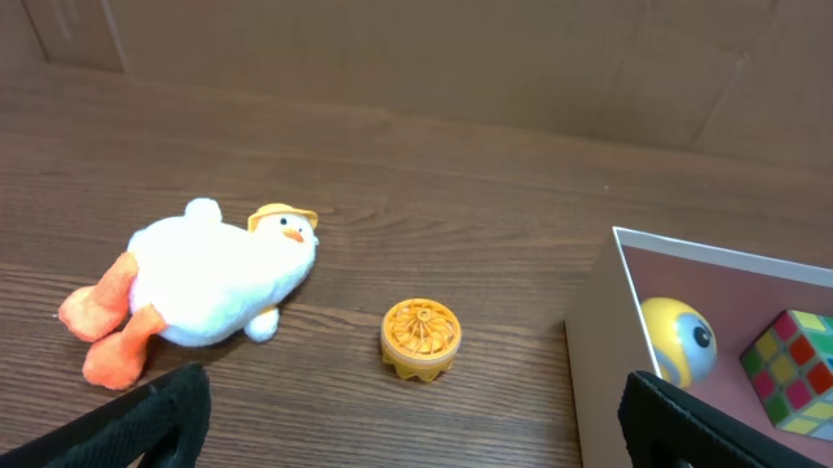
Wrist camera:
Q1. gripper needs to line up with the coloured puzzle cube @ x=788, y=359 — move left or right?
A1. right

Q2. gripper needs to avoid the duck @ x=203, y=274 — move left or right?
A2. right

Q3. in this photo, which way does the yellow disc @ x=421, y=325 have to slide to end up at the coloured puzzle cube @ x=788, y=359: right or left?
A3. right

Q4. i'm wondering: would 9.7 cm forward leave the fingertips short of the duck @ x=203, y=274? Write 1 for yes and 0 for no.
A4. 1

